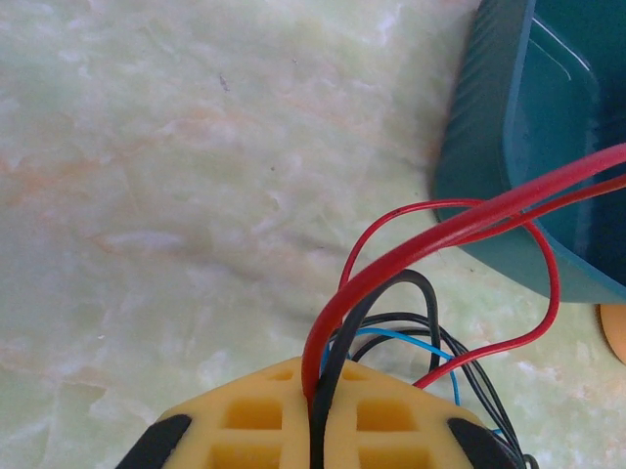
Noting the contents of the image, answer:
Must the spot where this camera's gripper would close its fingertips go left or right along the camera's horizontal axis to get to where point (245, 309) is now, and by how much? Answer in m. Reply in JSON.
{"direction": "left", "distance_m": 0.032}

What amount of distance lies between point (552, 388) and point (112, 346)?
0.847ft

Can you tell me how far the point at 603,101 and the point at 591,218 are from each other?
0.112m

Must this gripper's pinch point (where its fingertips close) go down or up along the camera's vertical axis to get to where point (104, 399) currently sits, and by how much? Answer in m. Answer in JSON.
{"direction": "down", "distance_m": 0.034}

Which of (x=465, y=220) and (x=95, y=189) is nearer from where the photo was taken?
(x=465, y=220)

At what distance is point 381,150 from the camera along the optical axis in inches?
8.92

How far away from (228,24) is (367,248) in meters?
0.140

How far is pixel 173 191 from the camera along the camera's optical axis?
173mm

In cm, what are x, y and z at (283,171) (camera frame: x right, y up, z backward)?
(-1.5, 3.2, -19.7)

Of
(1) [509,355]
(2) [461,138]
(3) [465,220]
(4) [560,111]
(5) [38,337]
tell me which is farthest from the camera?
(4) [560,111]

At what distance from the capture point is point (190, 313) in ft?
0.542

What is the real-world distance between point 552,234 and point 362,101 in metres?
0.166

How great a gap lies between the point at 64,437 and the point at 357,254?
0.478 ft

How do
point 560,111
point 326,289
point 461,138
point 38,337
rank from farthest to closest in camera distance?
1. point 560,111
2. point 461,138
3. point 326,289
4. point 38,337

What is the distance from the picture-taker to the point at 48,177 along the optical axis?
0.153 m

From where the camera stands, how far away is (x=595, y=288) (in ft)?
0.630

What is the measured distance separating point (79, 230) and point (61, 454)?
0.083m

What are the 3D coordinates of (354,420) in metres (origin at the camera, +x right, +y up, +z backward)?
(0.007, -0.031, -0.063)

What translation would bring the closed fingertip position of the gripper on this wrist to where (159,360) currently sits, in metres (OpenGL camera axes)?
(-0.064, -0.022, -0.062)

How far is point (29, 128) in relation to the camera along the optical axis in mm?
154

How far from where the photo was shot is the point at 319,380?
2.78 inches

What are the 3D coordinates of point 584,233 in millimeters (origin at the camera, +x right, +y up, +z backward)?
(199, 1, -279)

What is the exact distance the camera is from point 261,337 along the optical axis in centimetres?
17.6

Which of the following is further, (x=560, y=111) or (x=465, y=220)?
(x=560, y=111)

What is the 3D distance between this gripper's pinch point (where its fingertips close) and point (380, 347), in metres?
0.115

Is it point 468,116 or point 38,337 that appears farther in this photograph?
point 468,116

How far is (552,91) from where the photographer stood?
306 mm
